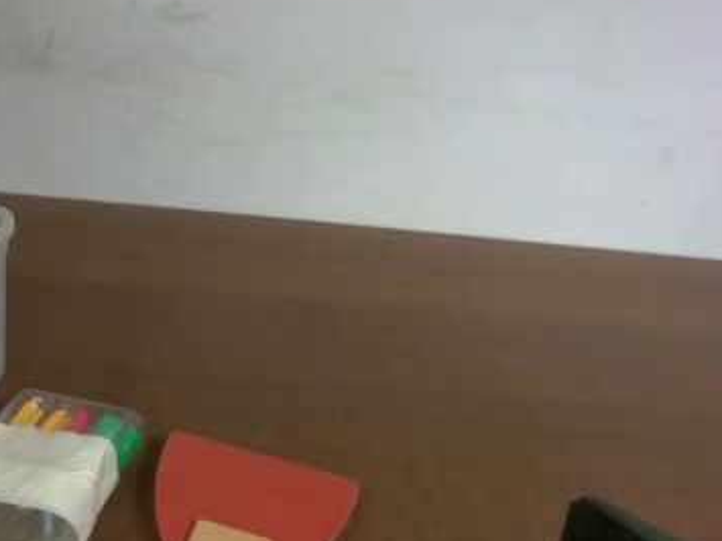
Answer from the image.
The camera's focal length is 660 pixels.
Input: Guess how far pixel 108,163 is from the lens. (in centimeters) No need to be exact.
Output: Maybe 59cm.
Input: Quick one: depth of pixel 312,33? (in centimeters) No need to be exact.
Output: 57cm.
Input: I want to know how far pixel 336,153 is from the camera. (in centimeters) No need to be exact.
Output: That's 62cm.
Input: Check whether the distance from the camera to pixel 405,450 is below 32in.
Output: yep
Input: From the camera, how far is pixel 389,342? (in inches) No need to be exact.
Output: Pixel 389,342 sits about 19in away.
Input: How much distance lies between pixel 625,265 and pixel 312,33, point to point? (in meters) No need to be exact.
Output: Just about 0.37m.
